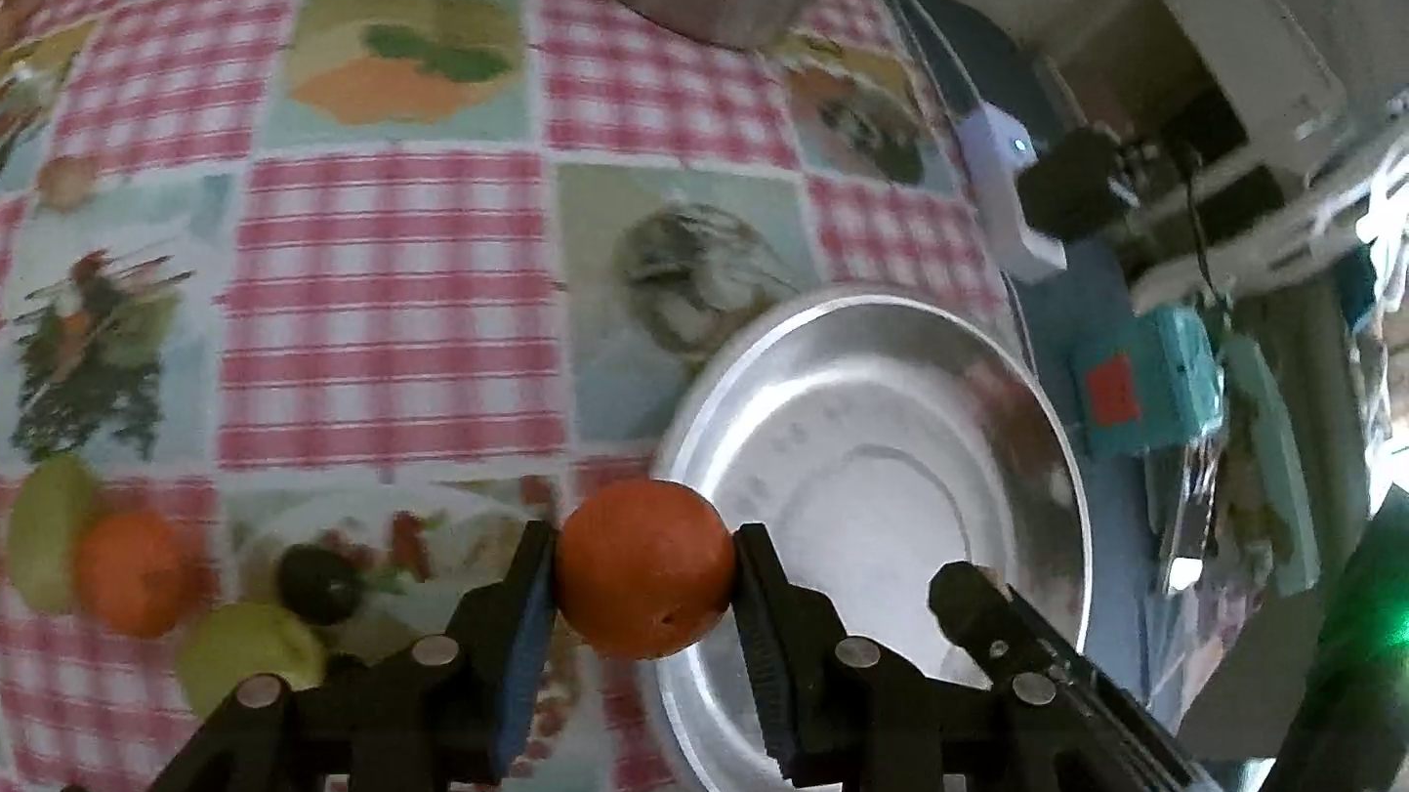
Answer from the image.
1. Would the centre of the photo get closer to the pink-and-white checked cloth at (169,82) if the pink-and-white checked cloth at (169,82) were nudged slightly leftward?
no
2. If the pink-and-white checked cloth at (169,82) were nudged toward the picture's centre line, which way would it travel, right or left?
right
